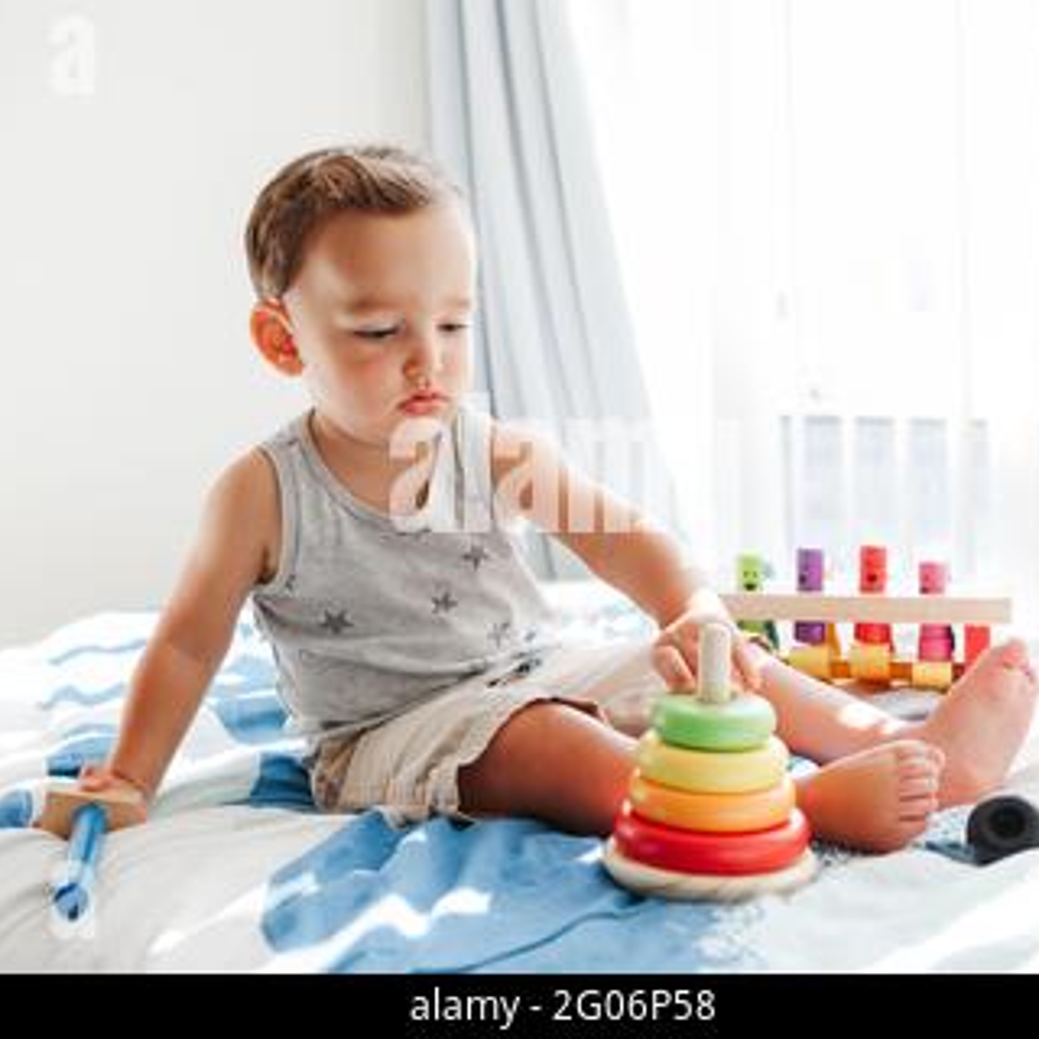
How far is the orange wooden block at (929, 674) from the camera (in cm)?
159.7
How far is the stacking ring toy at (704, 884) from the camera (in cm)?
102.7
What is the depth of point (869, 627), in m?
1.624
